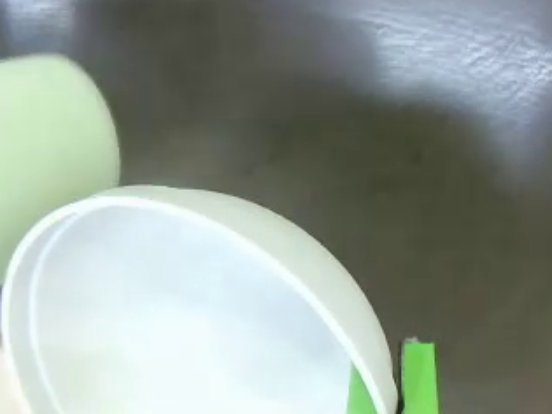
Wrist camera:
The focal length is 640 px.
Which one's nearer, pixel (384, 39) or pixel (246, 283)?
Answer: It looks like pixel (246, 283) is nearer.
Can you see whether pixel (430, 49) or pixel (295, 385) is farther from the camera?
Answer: Pixel (430, 49) is more distant.
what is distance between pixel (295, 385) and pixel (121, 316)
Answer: About 5.2 centimetres apart.
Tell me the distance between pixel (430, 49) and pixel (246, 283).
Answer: Estimated: 11.0 centimetres.
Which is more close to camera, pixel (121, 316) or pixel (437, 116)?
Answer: Pixel (121, 316) is nearer.
